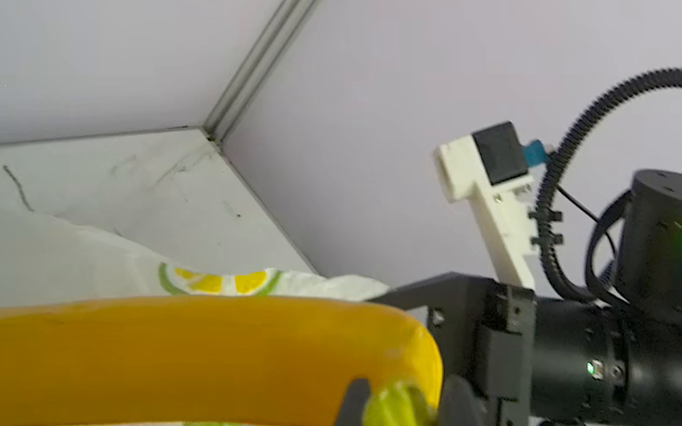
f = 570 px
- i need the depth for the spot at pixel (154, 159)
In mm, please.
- 739 millimetres
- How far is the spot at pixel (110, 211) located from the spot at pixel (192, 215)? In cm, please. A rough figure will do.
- 10 centimetres
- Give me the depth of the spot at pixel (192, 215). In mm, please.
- 715 millimetres
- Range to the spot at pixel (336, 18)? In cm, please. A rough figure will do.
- 77 centimetres
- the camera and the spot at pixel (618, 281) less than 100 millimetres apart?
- no
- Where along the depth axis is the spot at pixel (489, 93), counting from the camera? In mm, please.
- 685 millimetres
